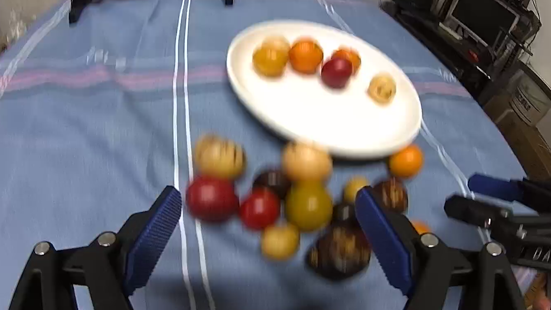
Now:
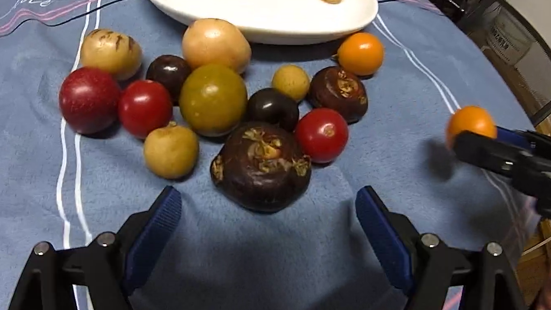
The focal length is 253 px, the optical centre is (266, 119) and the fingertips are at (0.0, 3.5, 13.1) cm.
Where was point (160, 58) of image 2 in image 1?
[268, 172]
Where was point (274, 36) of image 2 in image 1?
[346, 151]
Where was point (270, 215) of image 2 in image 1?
[341, 282]
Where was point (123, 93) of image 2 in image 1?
[244, 200]
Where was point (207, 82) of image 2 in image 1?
[310, 199]
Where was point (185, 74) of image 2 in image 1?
[287, 185]
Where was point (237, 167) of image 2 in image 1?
[329, 257]
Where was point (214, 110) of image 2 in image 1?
[314, 218]
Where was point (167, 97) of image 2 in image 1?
[277, 204]
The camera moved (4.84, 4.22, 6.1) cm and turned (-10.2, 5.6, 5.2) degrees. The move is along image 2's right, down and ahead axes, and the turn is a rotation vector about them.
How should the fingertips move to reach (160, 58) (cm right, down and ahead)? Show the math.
Same point in image 1: (268, 172)
Lens distortion: too large to triangulate
Depth by eye ~ 14.3 cm
Right of the camera ~ -6.5 cm
Down from the camera ~ -3.8 cm
From the fingertips = (right, down, depth) - fingertips = (-6.5, -3.8, 14.3) - (0.0, 3.5, 13.1) = (-6.5, -7.3, 1.2) cm
Between the fingers? no
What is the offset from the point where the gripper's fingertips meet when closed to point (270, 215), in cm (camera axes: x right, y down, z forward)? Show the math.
Same point in image 1: (341, 282)
Lens distortion: too large to triangulate
Depth by eye ~ 12.1 cm
Right of the camera ~ 0.2 cm
Down from the camera ~ 4.8 cm
From the fingertips = (right, down, depth) - fingertips = (0.2, 4.8, 12.1) - (0.0, 3.5, 13.1) = (0.2, 1.3, -1.0) cm
Between the fingers? maybe
